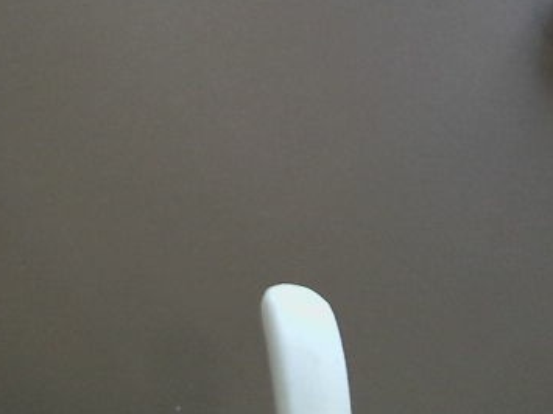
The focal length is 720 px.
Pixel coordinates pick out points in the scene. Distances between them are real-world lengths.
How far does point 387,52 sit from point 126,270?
128 mm

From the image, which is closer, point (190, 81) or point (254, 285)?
point (254, 285)

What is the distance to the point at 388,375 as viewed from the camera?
231mm

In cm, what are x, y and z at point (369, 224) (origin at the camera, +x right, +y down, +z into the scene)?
(3.2, 0.6, 25.0)

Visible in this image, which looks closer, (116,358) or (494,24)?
(116,358)

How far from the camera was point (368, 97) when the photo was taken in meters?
0.270

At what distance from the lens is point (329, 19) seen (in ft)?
0.934

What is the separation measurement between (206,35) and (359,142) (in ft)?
0.258

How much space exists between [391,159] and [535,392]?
88 millimetres

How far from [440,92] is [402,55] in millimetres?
21

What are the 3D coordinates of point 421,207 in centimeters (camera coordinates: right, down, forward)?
(5.0, 0.0, 25.1)

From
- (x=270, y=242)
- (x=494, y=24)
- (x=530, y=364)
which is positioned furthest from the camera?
(x=494, y=24)

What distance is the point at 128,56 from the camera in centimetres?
28.7

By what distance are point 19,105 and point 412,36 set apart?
0.158 meters

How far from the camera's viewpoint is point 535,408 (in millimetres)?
224

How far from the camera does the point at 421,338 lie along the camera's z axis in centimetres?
23.5

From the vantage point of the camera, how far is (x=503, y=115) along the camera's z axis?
0.857ft

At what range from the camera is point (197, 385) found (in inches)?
9.27

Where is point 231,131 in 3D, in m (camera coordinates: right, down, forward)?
(-0.017, -0.028, 0.270)

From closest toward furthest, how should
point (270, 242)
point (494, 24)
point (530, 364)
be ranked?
point (530, 364), point (270, 242), point (494, 24)

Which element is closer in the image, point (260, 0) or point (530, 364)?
point (530, 364)

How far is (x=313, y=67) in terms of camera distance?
0.277 metres

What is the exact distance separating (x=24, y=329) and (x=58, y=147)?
0.069 meters
